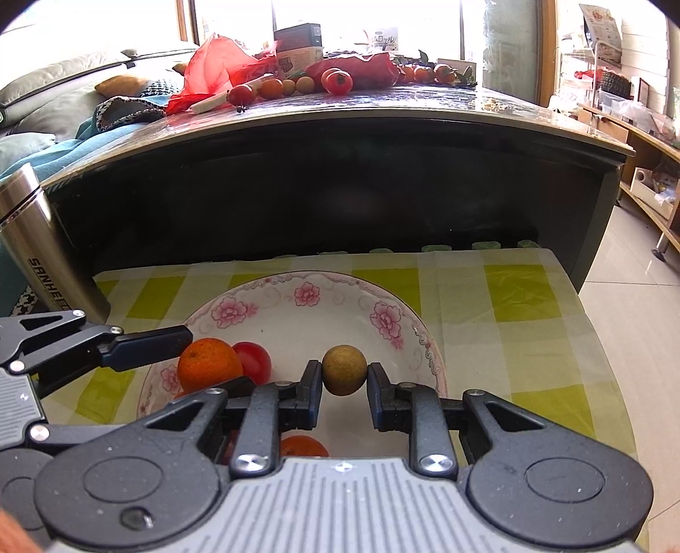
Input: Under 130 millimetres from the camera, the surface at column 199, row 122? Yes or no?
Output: no
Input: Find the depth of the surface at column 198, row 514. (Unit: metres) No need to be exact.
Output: 0.04 metres
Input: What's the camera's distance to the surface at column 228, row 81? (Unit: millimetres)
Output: 420 millimetres
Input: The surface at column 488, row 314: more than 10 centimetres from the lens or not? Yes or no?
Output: yes
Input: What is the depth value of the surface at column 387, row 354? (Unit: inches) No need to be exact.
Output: 8 inches
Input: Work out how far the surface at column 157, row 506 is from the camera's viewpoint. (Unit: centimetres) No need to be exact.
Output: 4 centimetres
